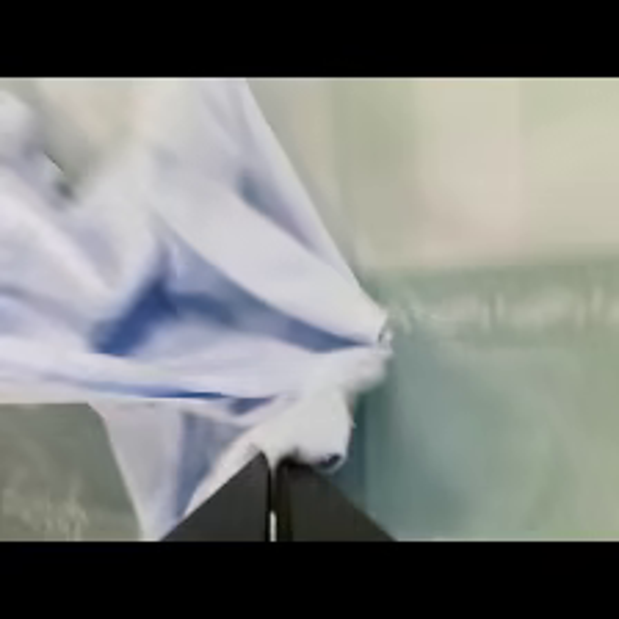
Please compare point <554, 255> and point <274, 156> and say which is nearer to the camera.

point <554, 255>

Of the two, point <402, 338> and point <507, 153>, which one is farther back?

point <402, 338>

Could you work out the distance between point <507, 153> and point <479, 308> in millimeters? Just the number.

59

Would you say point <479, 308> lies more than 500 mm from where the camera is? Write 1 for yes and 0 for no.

0

